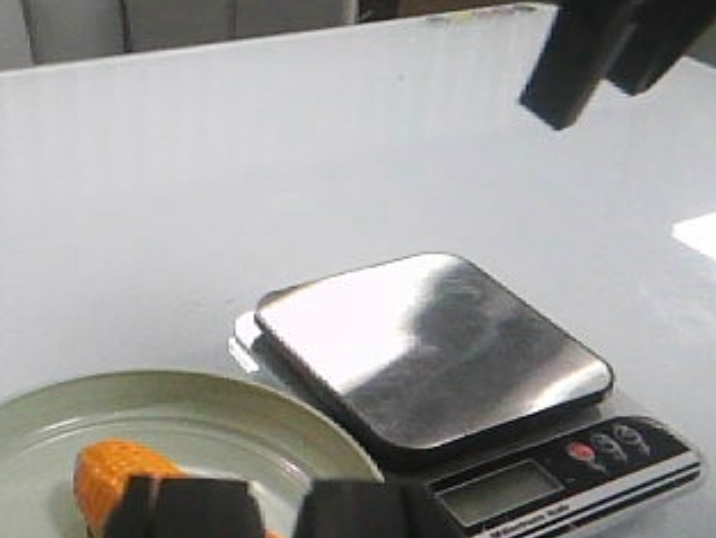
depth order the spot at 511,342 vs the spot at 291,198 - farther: The spot at 291,198.
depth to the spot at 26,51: 46.9 inches.
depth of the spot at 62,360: 22.6 inches.
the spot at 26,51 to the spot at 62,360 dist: 27.9 inches.
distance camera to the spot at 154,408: 20.4 inches.
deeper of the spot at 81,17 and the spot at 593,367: The spot at 81,17.
